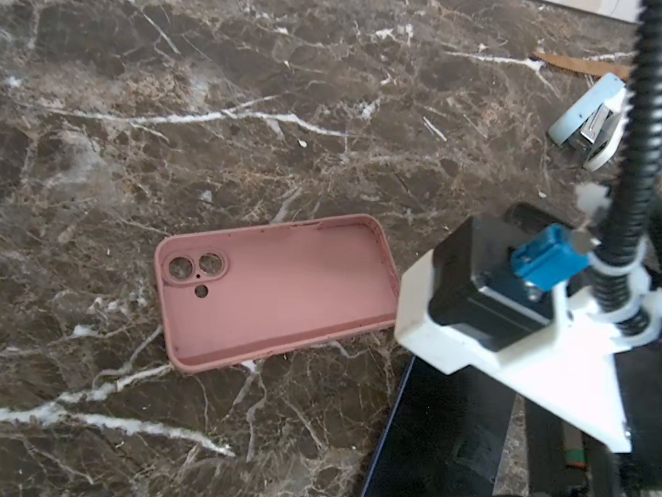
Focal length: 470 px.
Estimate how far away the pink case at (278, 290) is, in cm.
28.1
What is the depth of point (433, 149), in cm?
37.6
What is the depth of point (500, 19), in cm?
47.8
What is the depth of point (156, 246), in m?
0.279
